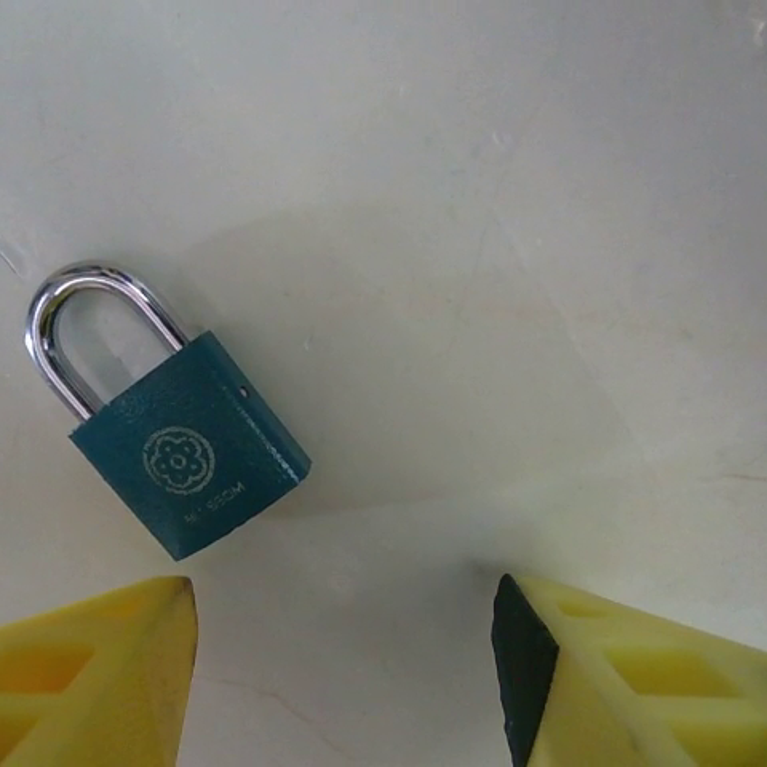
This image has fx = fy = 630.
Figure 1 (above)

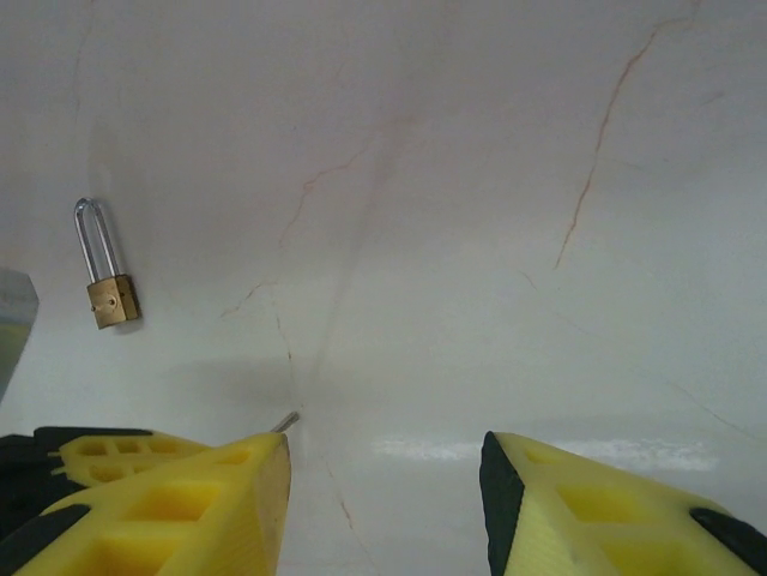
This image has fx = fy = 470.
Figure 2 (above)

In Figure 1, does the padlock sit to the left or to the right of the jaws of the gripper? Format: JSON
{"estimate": "left"}

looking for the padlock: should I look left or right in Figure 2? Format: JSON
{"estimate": "left"}

